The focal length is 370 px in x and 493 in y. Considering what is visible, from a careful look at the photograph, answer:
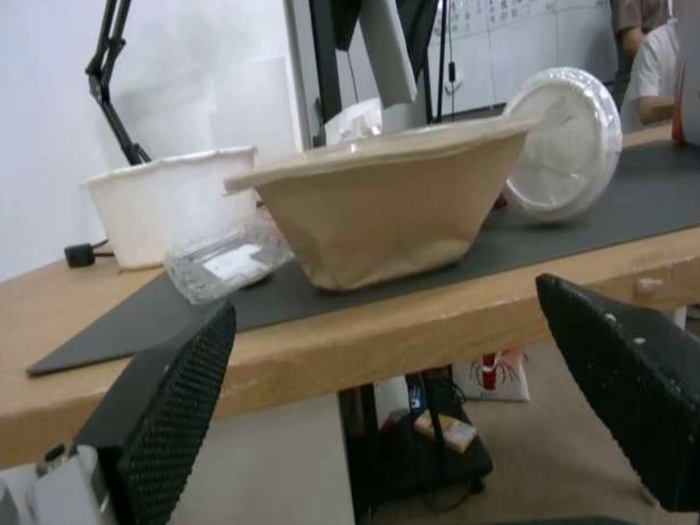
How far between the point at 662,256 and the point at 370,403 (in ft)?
3.095

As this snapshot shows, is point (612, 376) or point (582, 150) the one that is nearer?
point (612, 376)

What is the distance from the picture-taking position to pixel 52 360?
222mm

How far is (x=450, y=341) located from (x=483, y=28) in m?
2.779

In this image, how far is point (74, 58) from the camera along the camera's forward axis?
740 mm

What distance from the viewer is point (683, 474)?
66 mm

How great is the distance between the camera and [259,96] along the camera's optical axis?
76.0cm

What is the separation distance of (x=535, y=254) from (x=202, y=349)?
0.668 feet

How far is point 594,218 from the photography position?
27.0 cm

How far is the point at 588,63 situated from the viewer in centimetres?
257.2

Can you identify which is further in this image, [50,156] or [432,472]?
[432,472]

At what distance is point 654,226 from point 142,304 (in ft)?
1.247

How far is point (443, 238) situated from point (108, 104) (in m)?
0.729

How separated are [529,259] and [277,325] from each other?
6.17 inches

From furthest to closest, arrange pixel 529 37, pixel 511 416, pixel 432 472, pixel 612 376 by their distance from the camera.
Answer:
1. pixel 529 37
2. pixel 511 416
3. pixel 432 472
4. pixel 612 376

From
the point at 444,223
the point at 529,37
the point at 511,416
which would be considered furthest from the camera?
the point at 529,37

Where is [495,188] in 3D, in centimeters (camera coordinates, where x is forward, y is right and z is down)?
(21.3, 8.6, -3.2)

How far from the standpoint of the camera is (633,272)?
18.2 centimetres

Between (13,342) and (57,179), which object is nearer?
(13,342)

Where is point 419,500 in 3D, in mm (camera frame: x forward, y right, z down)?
(1096, 214, 550)

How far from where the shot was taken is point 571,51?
256.4 cm

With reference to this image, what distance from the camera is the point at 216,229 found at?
46.2cm

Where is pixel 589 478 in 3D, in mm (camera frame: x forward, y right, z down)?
(1051, 715, 483)
